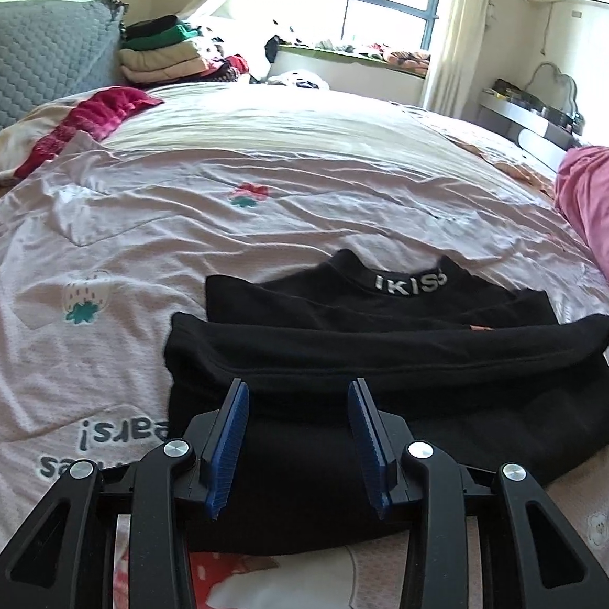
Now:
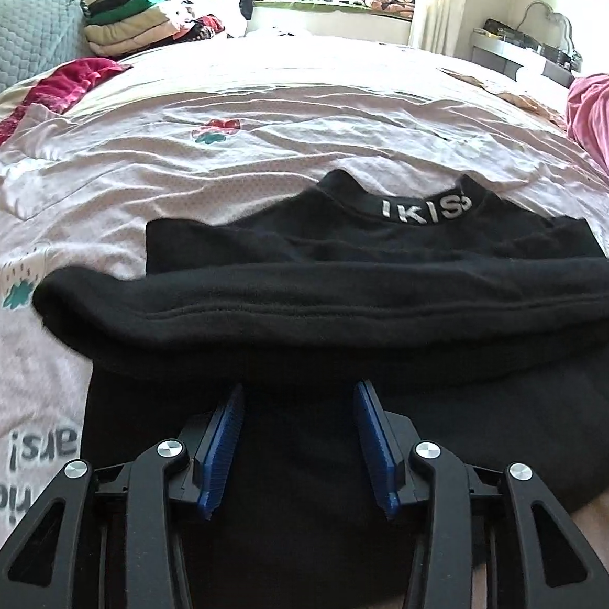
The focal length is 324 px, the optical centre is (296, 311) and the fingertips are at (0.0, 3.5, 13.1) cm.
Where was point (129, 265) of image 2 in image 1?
[185, 305]
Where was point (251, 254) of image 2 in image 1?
[286, 312]
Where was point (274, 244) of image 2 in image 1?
[300, 306]
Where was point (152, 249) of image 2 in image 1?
[212, 301]
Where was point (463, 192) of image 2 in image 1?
[441, 270]
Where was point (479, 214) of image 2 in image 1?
[451, 289]
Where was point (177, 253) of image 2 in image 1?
[235, 308]
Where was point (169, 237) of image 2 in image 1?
[227, 293]
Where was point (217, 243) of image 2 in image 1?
[263, 303]
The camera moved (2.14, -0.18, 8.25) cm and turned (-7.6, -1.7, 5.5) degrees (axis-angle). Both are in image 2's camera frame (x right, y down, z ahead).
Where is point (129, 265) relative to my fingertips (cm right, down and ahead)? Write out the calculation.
Match in image 1: (185, 305)
Lens distortion: too large to triangulate
Depth ≈ 19.9 cm
Right of the camera ≈ -11.4 cm
Down from the camera ≈ -3.2 cm
Offset = (right, down, depth) - fingertips = (-11.4, -3.2, 19.9) - (0.0, 3.5, 13.1) = (-11.4, -6.7, 6.8) cm
If I closed now, would that point be between the fingertips? no
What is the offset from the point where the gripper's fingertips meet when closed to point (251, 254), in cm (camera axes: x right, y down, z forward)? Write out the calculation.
Match in image 1: (286, 312)
Lens distortion: small
With the camera's turn undone = (286, 312) rotated by (7.6, 1.7, -5.5) degrees = (294, 269)
Disparity in x = 294 - 251 = 43 px
Pixels from centre = 294 - 296 = -2 px
Depth = (focal length · move right - pixels from centre · move ahead) / disparity = (324 · 2.14 - (-2) · 8.25) / 43 = (693.36 - (-16.5)) / 43 = 709.86 / 43 = 16.5 cm
Right of the camera = (x - centre x) · depth / focal length = (251 - 296) · 16.5 / 324 = -2.3 cm
Down from the camera = (y - centre y) · depth / focal length = (254 - 311) · 16.5 / 324 = -2.9 cm
Offset = (right, down, depth) - fingertips = (-2.3, -2.9, 16.5) - (0.0, 3.5, 13.1) = (-2.3, -6.4, 3.4) cm
If I closed now, would that point be between the fingertips? no
